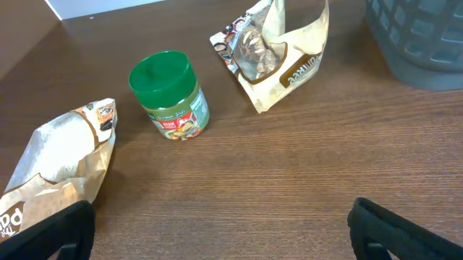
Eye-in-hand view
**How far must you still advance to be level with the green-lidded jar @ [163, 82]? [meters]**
0.155

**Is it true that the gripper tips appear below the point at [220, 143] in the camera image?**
yes

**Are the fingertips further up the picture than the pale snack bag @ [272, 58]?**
no

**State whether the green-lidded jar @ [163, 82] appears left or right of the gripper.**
left

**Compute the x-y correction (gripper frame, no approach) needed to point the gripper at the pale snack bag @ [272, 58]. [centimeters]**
5.1 to the right; 2.4 up

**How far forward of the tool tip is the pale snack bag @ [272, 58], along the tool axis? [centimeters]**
23.4

